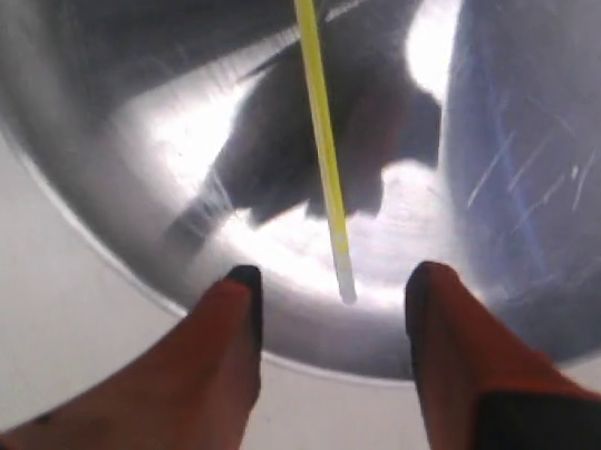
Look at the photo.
[INFO] hand-frame displacement to the stick near (313, 82): left by 1 centimeter, up by 4 centimeters, forward by 5 centimeters
